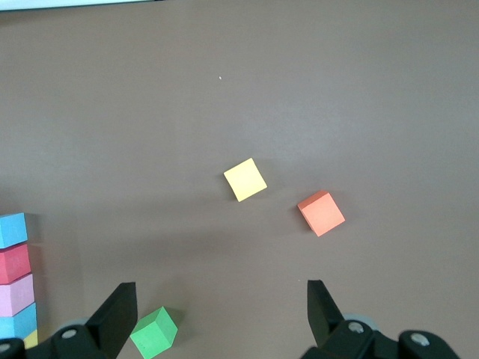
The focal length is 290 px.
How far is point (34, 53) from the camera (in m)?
0.595
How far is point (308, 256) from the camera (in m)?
0.609
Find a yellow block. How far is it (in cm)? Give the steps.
Position in the image: (247, 182)
Opposite edges: (237, 165), (253, 194)
Span in the image = sqrt((253 - 237)^2 + (194 - 165)^2) = 33 px
Physical span: about 6.0 cm
Depth = focal length * physical span / span in the image = 290 * 6.0 / 33 = 52.7 cm
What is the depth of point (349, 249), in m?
0.607
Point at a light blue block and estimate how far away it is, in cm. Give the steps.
Position in the image: (12, 224)
Opposite edges: (10, 215), (14, 244)
Span in the image = sqrt((14 - 10)^2 + (244 - 215)^2) = 29 px
Physical span: about 6.0 cm
Depth = focal length * physical span / span in the image = 290 * 6.0 / 29 = 60.0 cm
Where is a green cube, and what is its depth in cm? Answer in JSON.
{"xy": [153, 334], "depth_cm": 56.2}
